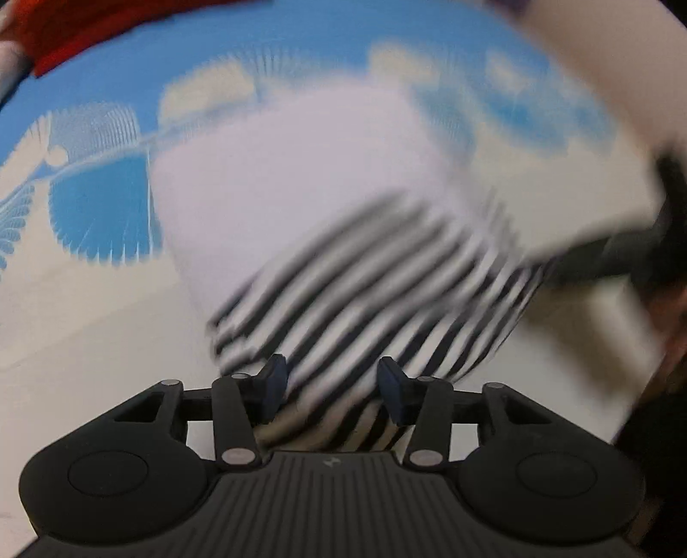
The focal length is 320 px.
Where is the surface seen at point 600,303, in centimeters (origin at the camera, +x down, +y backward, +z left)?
(2.0, -31.1, -34.5)

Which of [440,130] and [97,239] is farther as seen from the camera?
[440,130]

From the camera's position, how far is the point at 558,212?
36.5 centimetres

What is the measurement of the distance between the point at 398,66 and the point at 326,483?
0.580 metres

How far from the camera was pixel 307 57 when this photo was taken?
40.9 cm

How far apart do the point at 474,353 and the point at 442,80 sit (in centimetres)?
48.6

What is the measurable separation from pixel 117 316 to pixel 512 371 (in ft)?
1.108

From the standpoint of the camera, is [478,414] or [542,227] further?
[542,227]

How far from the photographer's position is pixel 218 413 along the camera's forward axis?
7.7 cm

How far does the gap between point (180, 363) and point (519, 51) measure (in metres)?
1.152

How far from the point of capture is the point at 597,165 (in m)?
0.476

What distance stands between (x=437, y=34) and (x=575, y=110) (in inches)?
16.48

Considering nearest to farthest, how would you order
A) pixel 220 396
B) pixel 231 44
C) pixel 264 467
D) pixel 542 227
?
pixel 264 467, pixel 220 396, pixel 542 227, pixel 231 44

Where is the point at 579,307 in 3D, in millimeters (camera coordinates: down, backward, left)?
(23, -296, -286)

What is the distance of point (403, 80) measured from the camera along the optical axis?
0.423m

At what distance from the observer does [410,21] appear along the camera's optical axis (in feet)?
1.907

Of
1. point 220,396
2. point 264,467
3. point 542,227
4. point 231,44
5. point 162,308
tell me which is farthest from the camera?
point 231,44

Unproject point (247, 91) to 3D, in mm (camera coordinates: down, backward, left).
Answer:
(-256, -350, 116)

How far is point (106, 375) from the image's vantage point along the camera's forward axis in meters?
0.194

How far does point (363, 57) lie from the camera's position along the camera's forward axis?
437mm

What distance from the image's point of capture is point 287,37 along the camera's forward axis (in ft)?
1.431

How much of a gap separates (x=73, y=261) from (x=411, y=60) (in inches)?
23.43

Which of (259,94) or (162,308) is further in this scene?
(259,94)
